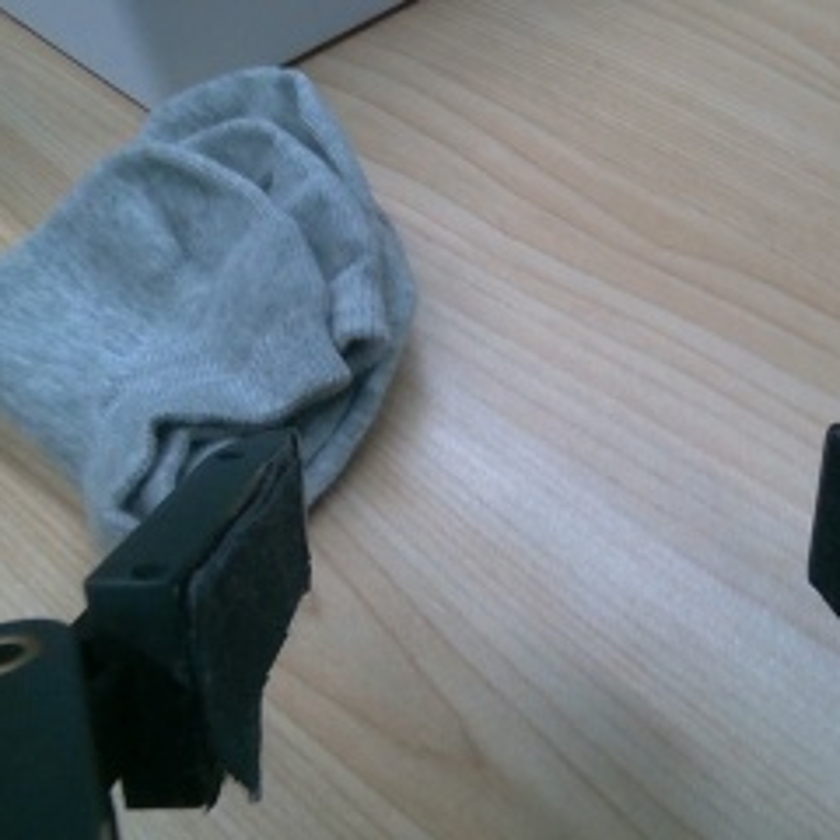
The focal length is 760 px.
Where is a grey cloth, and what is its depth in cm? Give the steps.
Location: (187, 320)
Opposite edges: (86, 179), (337, 470)
Size in the image = √((337 − 86)² + (470 − 179)²) = 384 px
Actual size ≈ 7.9 cm
Depth = focal length × actual size / size in the image = 760 × 7.9 / 384 = 15.6 cm
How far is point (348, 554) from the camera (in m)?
0.146
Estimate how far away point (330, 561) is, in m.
0.145
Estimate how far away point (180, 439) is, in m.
0.130
